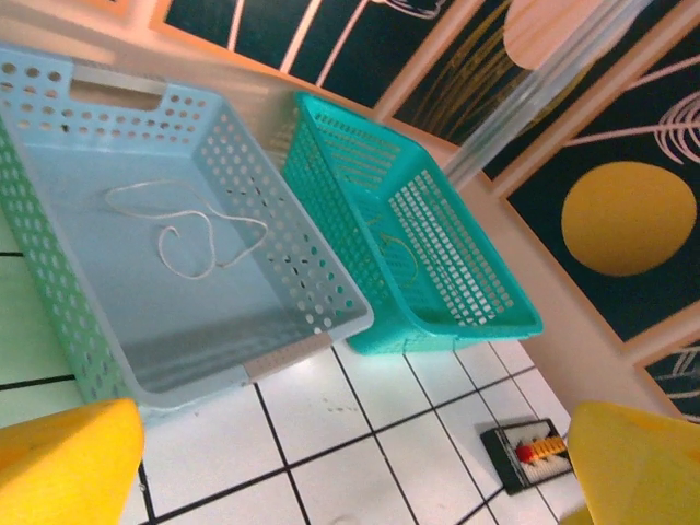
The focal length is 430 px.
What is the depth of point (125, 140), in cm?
41.7
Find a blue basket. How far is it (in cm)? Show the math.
Position in the image: (219, 284)
Opposite edges: (27, 256), (263, 153)
Span in the image = sqrt((263 - 27)^2 + (256 - 153)^2) = 257 px
Real span ≈ 21.7 cm
Distance = focal length * real span / span in the image = 430 * 21.7 / 257 = 36.3 cm
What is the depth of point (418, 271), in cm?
62.9
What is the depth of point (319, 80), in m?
0.55
